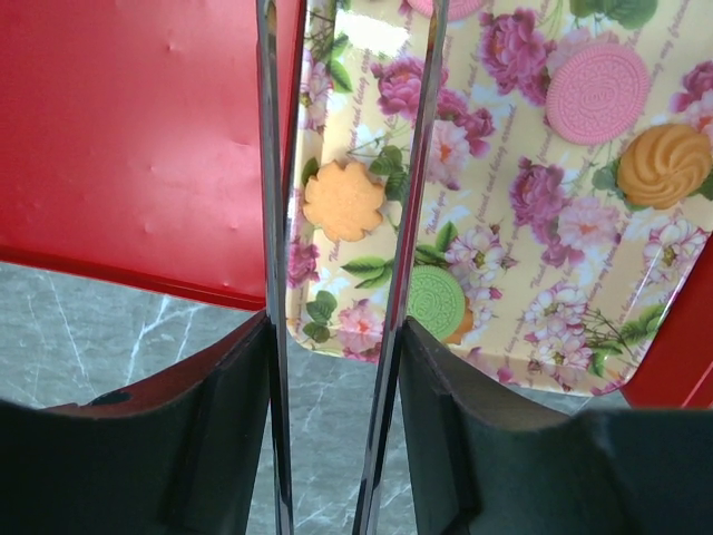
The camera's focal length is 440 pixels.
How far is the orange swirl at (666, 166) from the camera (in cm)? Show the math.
True size ~ 3.9 cm
Edges: (644, 133), (686, 196)
Apparent size = sqrt((686 - 644)**2 + (196 - 133)**2) = 76 px
Depth = focal length * true size / apparent size = 440 * 3.9 / 76 = 22.6 cm
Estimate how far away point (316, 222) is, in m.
0.235
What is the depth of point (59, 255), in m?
0.278
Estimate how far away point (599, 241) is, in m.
0.239
